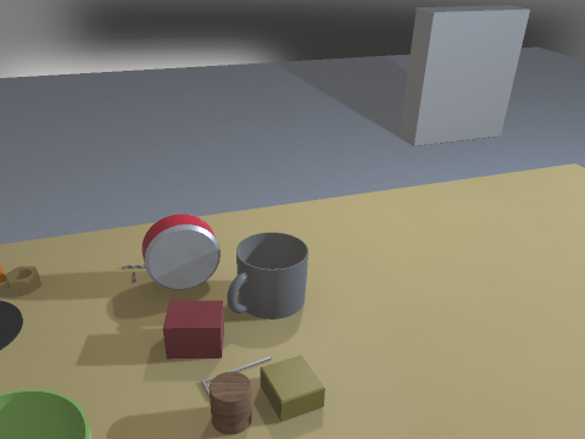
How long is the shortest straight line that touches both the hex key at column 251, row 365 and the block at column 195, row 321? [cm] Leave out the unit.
2.2
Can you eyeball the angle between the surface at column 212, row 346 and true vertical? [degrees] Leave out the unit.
0
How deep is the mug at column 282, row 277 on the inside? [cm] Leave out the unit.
5.9
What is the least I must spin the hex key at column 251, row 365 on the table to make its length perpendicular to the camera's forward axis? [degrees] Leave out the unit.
29
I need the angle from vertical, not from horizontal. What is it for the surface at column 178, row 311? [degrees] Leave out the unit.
90
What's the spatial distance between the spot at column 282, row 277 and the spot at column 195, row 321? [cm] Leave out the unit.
10.0
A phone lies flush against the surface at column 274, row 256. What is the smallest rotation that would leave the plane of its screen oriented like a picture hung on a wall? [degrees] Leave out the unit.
1
